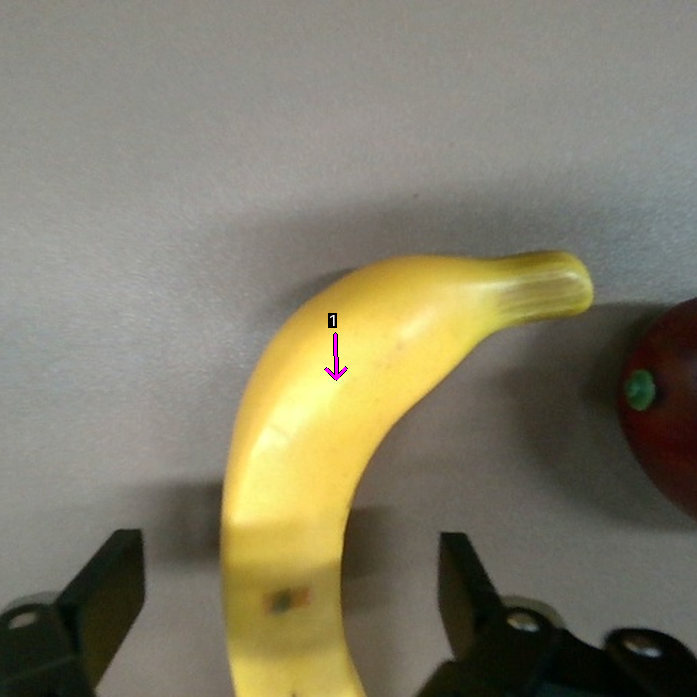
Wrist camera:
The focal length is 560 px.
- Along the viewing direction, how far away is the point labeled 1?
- ~5.2 in
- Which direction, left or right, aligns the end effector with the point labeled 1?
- right
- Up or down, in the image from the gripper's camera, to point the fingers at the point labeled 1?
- up
